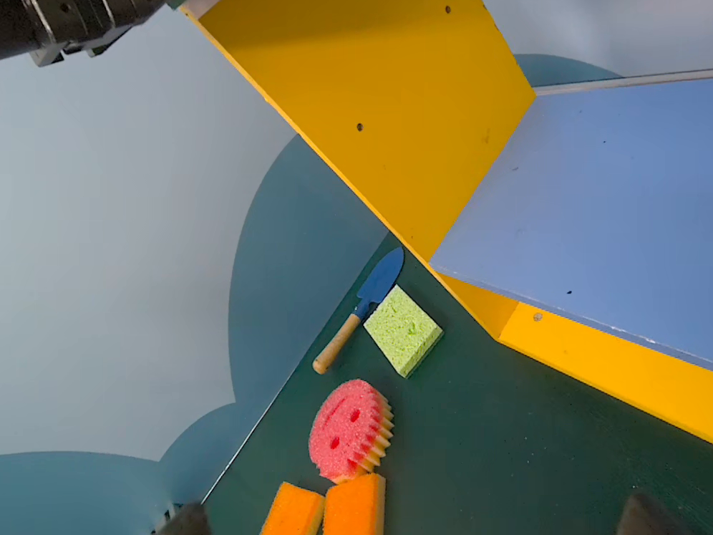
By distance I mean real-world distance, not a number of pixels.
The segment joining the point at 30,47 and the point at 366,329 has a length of 54 cm.
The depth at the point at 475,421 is 49 cm.
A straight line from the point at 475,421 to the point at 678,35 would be 41 cm long.
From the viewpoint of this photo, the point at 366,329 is 70 cm away.
